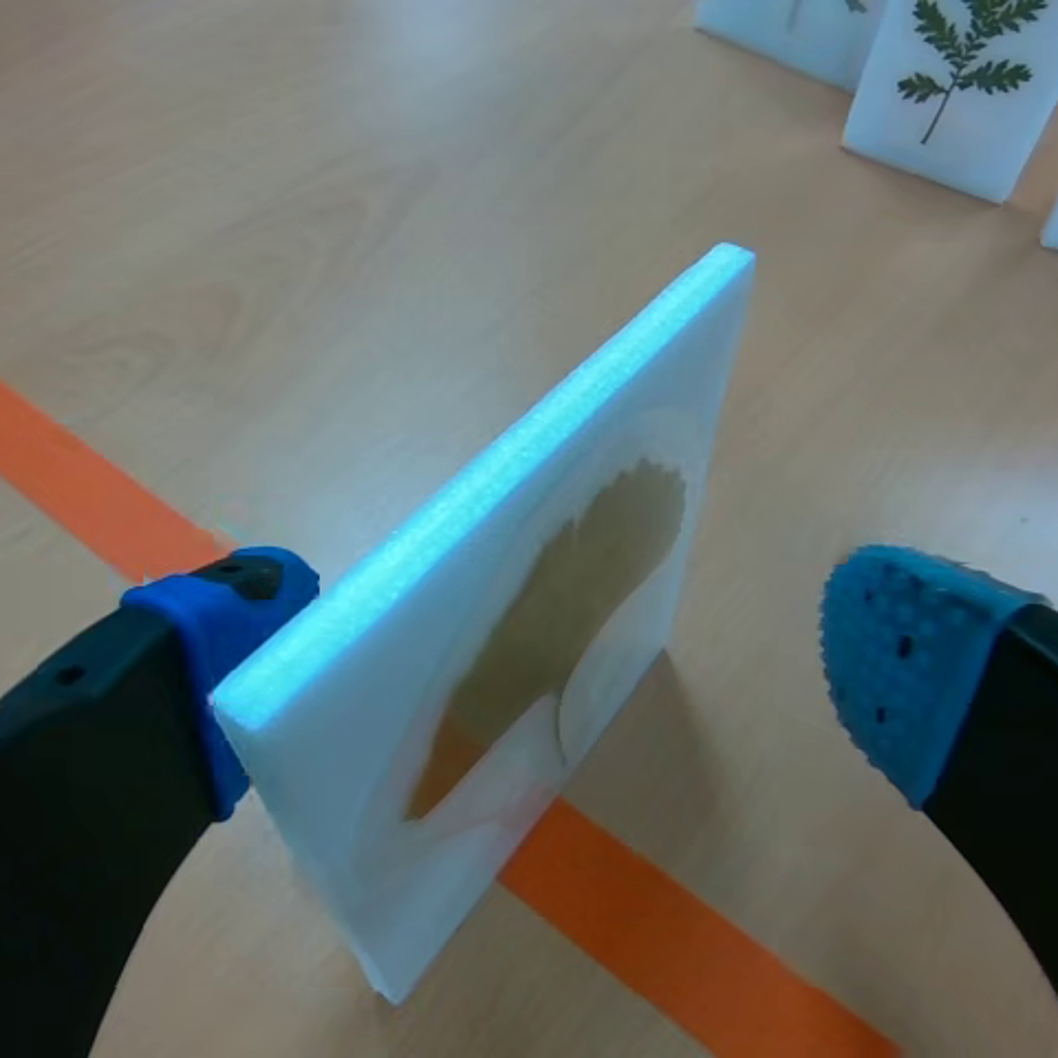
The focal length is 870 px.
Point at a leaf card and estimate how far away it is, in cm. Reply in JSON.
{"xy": [567, 629], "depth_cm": 12.1}
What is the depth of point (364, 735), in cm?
8.4
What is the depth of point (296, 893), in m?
0.158
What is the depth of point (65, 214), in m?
0.280
